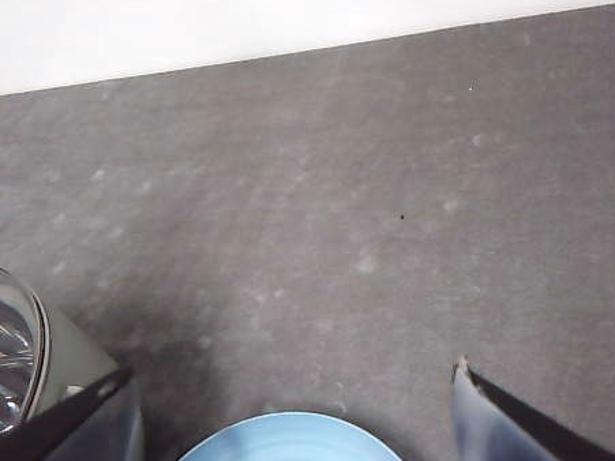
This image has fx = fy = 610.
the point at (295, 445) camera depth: 39.5 cm.
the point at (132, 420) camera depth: 12.2 cm.
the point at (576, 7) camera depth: 65.4 cm.
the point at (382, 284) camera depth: 47.8 cm.
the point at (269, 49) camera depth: 77.5 cm.
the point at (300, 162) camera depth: 61.3 cm.
